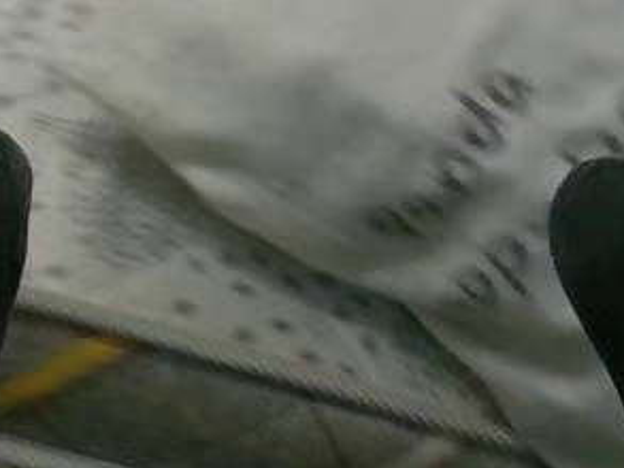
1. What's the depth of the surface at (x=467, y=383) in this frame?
40.0 centimeters
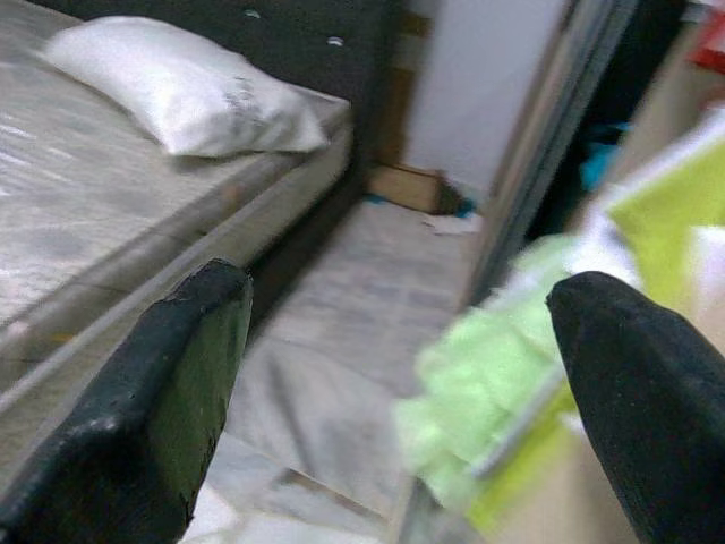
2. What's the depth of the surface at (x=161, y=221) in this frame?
75.8 centimeters
